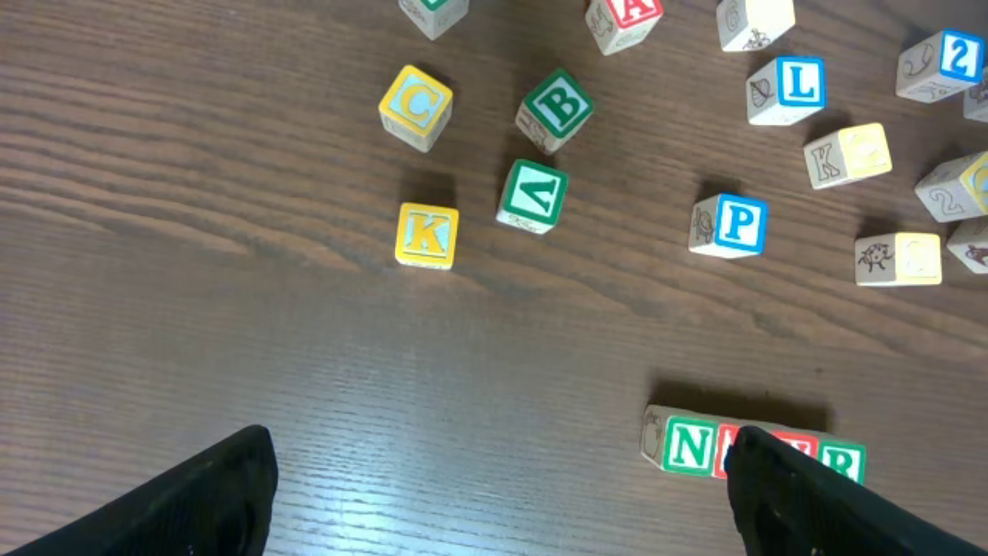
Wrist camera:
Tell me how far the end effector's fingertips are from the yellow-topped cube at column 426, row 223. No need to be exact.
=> 18 centimeters
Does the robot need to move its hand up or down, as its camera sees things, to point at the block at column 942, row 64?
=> up
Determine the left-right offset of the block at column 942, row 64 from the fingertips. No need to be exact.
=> 27 centimeters to the right
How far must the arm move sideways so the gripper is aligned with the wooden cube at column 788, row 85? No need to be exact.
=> 17 centimeters to the right
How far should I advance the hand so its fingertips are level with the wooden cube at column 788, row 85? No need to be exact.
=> 24 centimeters
